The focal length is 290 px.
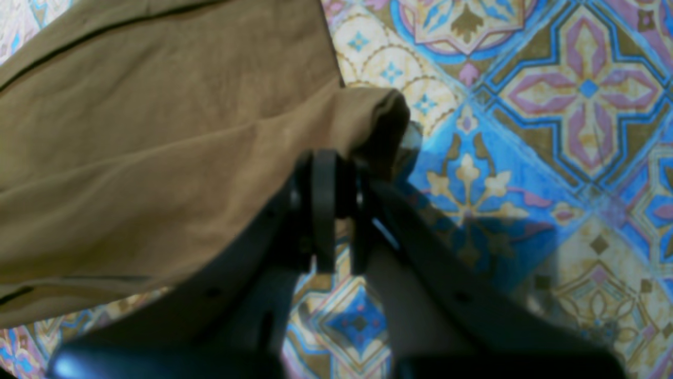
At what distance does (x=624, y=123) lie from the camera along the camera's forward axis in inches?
5.80

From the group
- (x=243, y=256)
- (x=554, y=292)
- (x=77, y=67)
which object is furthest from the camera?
(x=77, y=67)

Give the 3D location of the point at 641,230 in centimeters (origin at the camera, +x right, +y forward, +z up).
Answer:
(15.6, 14.5, -2.1)

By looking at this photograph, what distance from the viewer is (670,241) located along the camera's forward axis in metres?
0.143

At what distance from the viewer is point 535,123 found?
0.509 ft

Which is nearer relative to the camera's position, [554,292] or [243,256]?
[243,256]

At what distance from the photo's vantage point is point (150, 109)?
7.82 inches

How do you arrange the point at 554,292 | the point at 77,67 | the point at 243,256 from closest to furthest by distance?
the point at 243,256, the point at 554,292, the point at 77,67

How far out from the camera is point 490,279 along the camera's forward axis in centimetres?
15.7

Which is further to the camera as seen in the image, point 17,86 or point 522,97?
point 17,86

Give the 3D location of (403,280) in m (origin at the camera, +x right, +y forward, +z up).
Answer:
(0.017, 0.072, -0.023)

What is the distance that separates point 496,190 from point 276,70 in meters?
0.149

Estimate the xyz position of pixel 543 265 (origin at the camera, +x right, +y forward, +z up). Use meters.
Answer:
(0.111, 0.153, -0.040)

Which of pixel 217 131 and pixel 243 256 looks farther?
pixel 217 131

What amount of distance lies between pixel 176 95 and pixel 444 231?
19.3cm

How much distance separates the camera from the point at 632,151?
147 mm

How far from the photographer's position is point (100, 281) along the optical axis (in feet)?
0.628

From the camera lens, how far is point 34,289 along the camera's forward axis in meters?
0.201

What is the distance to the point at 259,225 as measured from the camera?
0.079m

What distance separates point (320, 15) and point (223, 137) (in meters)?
0.098

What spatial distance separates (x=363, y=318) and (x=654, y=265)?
0.153 meters

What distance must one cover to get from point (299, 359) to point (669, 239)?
210 millimetres

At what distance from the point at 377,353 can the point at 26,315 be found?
246mm
